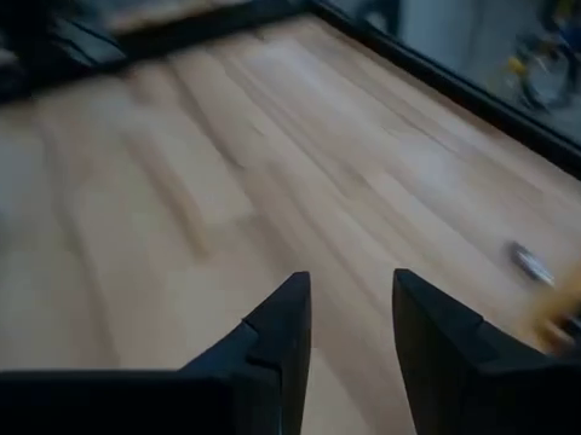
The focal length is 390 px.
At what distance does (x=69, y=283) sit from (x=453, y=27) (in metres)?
2.692

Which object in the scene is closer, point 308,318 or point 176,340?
point 308,318

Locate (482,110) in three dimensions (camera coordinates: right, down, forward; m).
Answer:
(0.196, -0.110, 0.393)

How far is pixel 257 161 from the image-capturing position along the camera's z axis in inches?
14.66

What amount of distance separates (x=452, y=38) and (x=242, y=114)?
91.55 inches

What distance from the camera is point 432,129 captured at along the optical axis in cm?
39.0

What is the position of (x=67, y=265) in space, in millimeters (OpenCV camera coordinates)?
(-170, 36, 305)

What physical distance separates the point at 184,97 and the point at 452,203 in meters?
0.313

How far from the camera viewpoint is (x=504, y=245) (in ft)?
0.954

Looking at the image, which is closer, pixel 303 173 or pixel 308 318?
pixel 308 318

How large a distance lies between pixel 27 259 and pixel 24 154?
0.144 meters

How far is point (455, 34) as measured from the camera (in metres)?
2.321

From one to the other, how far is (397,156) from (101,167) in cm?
28.1

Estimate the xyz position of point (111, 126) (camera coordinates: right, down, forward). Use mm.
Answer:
(-189, -97, 423)

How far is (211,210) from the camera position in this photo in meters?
0.334

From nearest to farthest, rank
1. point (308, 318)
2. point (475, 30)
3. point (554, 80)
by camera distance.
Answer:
1. point (308, 318)
2. point (554, 80)
3. point (475, 30)

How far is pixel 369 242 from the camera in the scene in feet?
0.988

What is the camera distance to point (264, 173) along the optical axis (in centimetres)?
36.0

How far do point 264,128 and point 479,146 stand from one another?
0.696 ft

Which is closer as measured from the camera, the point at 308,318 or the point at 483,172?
the point at 308,318

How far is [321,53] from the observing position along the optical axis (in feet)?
1.656

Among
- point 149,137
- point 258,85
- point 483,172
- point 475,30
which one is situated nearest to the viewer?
point 483,172

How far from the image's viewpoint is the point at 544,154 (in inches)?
13.82
